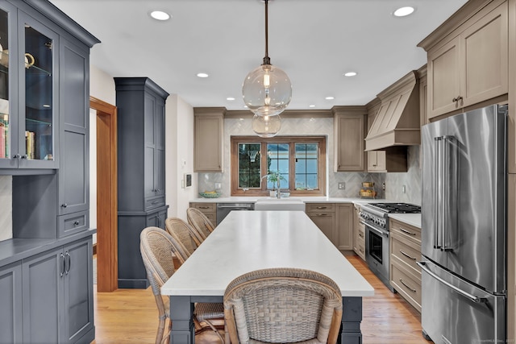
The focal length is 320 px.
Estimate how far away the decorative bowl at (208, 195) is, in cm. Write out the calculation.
Endpoints: (199, 195), (220, 195)
Physical span ≈ 37.8 cm
Apparent span = 220 − 199 = 21 px
Distance = focal length × physical span / apparent span = 320 × 37.8 / 21 = 576.0 cm
